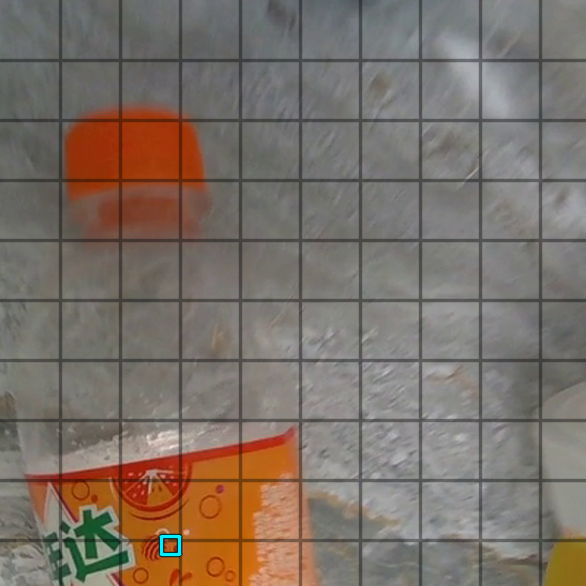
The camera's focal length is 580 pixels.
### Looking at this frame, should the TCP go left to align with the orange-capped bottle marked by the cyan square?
yes

